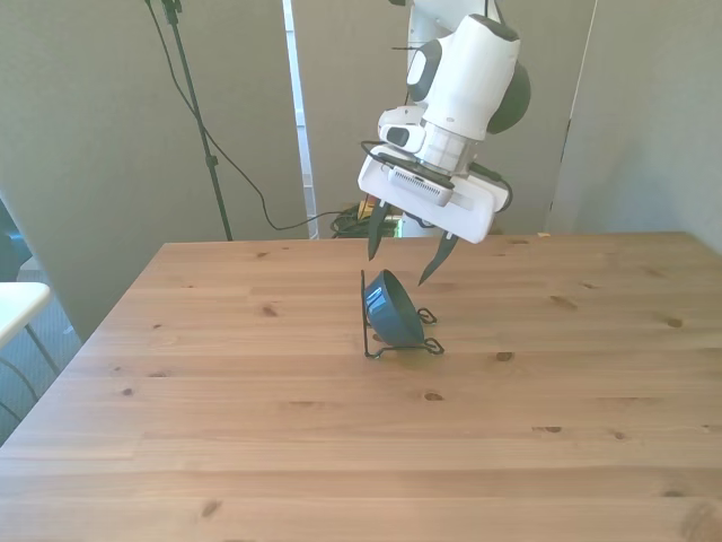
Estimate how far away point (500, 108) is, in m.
0.622
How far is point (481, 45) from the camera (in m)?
0.505
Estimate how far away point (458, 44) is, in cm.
52.2
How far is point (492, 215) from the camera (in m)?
0.581
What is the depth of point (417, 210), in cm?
62.0
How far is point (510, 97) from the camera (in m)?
0.616
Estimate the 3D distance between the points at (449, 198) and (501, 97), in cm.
13.7
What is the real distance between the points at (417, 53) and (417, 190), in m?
0.185
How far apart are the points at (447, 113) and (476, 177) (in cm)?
9.5
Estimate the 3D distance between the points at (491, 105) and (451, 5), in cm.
27.7
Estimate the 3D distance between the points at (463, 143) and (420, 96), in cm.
9.8
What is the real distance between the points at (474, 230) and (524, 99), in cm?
20.5
